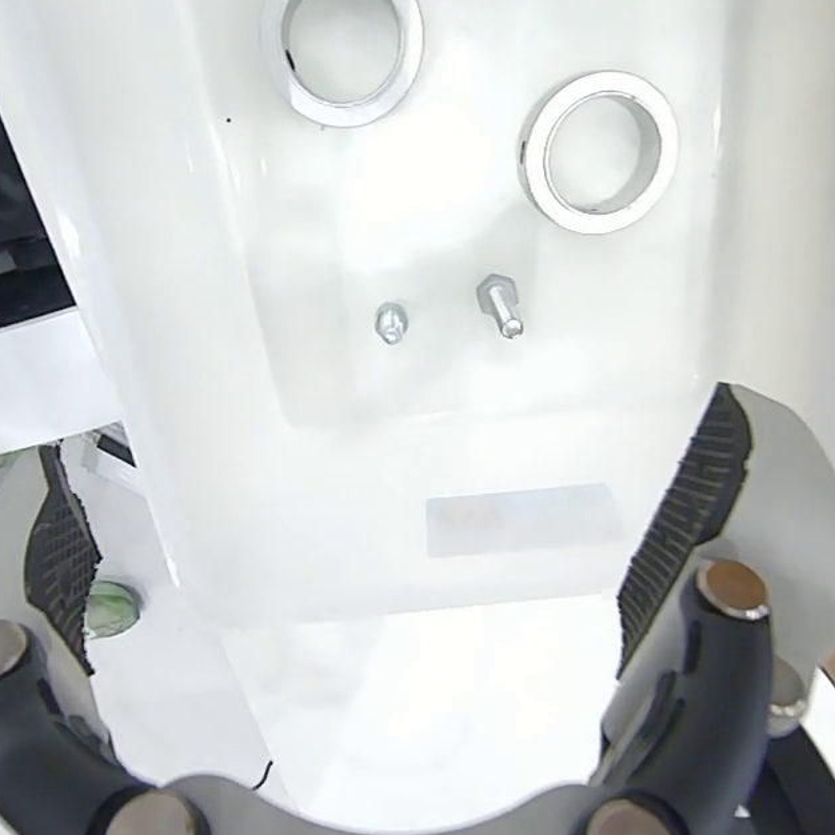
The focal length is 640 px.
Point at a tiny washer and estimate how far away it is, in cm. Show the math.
Location: (659, 139)
Edges: (599, 72), (599, 234)
Size in pixels = 234 - 72 = 162 px
Actual size ~ 5.0 cm
Distance from the camera = focal length * actual size / size in pixels = 640 * 5.0 / 162 = 19.8 cm
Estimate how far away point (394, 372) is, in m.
0.251
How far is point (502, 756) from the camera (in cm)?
34.7
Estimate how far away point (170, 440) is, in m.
0.171
